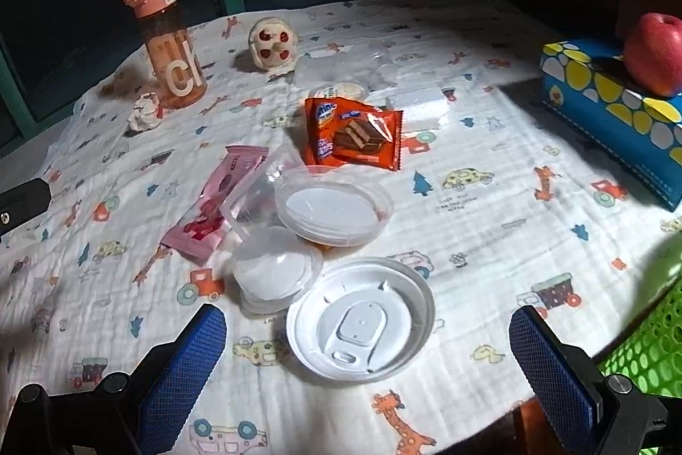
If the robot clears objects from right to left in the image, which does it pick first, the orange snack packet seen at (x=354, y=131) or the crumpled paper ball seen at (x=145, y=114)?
The orange snack packet
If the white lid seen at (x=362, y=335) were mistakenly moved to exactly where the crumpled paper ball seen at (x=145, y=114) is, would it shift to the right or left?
Left
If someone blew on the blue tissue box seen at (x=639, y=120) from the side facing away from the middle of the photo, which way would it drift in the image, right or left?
Left
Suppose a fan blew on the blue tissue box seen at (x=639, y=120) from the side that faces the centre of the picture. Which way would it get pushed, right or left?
Right
